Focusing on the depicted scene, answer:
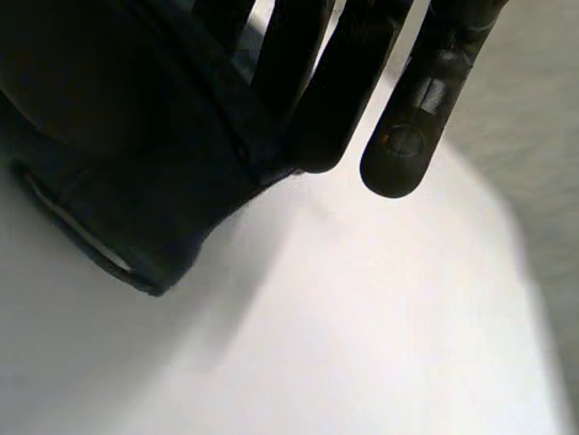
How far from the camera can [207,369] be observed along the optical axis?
0.172m

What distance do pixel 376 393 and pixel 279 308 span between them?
0.062m

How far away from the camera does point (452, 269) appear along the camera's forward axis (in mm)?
383

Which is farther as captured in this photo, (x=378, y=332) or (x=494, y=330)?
(x=494, y=330)

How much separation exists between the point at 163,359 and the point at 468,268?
0.310 meters

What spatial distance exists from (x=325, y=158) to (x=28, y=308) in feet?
0.314

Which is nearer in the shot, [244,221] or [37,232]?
[37,232]

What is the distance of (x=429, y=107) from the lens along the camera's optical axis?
11.2 centimetres

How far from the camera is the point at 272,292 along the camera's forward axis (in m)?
0.219

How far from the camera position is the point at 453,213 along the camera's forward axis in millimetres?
468

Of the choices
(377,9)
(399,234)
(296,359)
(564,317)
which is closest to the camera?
(377,9)

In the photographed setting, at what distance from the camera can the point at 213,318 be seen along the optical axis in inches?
7.32

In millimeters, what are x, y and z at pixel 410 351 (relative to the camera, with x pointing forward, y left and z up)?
(274, -65, -72)

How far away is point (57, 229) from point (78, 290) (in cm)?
2.2

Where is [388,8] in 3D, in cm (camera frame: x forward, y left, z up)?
(11.9, -2.4, 5.2)

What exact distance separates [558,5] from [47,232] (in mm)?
581

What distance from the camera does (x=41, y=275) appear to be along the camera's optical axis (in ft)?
0.475

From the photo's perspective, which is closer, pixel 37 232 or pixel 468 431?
pixel 37 232

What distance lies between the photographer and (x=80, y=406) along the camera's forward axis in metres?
0.134

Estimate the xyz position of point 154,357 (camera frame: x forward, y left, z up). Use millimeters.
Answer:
(159, 44, -46)

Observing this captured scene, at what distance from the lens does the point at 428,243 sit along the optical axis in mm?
377

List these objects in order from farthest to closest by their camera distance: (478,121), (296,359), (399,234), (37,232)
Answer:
1. (478,121)
2. (399,234)
3. (296,359)
4. (37,232)

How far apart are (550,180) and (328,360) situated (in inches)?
20.41
